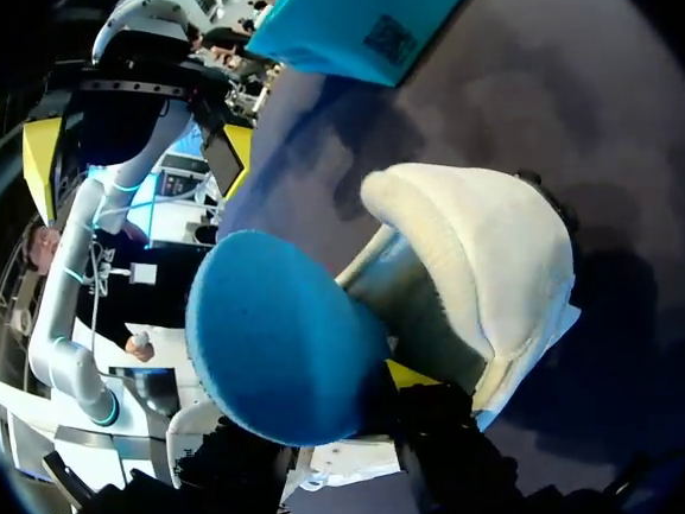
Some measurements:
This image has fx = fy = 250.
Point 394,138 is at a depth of 0.209 metres.
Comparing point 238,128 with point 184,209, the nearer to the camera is point 238,128.
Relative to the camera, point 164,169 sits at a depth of 3.965 metres.
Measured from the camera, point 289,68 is 0.538 metres away.
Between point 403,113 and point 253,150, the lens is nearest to point 403,113.
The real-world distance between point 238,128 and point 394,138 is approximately 0.146 metres.
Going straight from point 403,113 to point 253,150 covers 0.551 metres.
